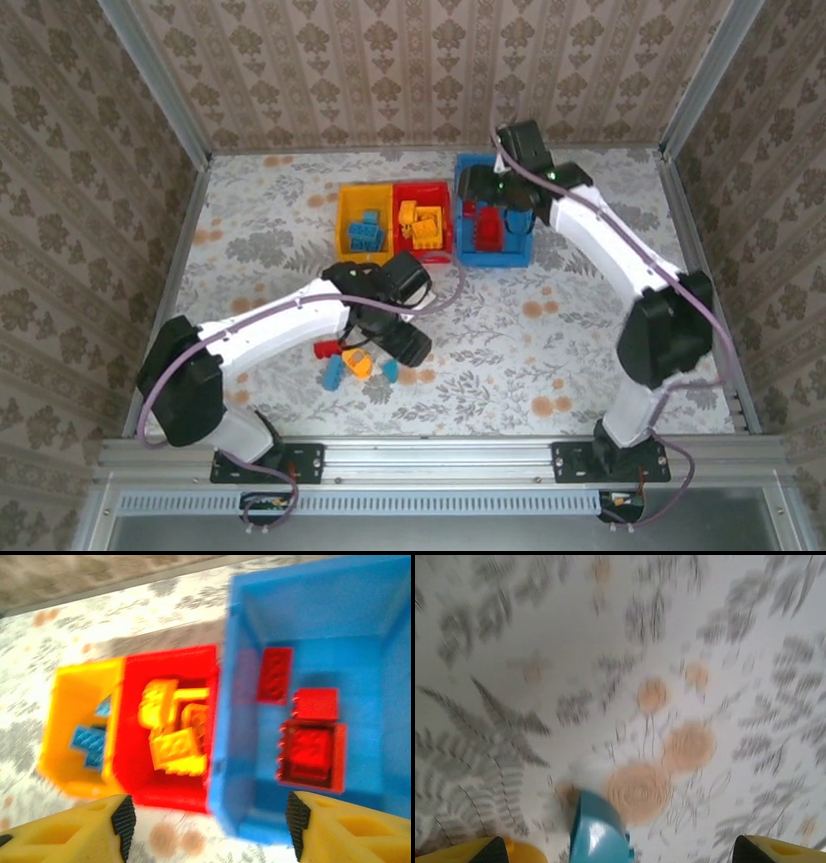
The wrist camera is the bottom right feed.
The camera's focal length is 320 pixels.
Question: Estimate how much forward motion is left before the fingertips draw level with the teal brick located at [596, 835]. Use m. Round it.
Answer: About 0.05 m

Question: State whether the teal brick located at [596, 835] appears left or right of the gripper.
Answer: Left

